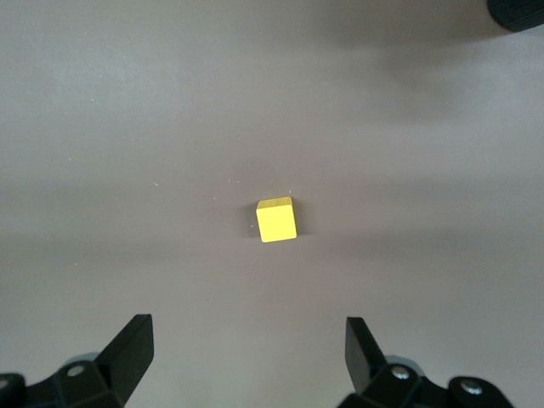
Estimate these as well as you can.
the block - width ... 2.0 in
